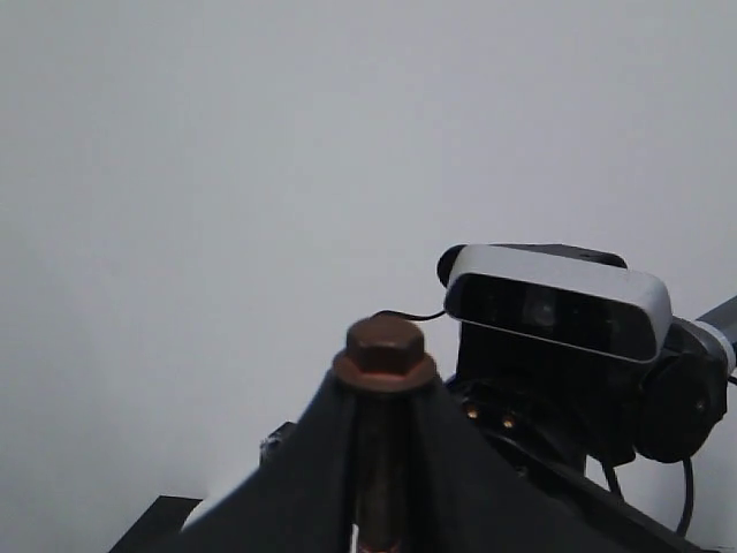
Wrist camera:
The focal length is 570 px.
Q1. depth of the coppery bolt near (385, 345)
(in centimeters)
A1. About 10.1 centimeters.

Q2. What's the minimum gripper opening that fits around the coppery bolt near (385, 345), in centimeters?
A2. 1.4 centimeters, roughly.

